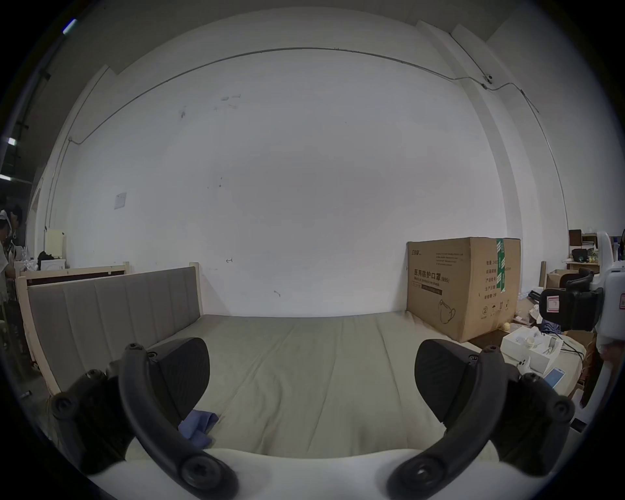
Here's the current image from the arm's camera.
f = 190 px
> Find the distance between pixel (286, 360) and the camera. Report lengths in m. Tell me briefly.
Estimated at 0.66 m.
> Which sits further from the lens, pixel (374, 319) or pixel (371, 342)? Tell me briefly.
It would be pixel (374, 319).
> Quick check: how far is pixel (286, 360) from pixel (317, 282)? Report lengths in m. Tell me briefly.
roughly 0.62 m
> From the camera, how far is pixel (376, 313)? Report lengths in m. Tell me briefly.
Estimated at 1.21 m.
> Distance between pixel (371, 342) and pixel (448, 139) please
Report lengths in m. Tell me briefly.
It comes to 1.87 m.
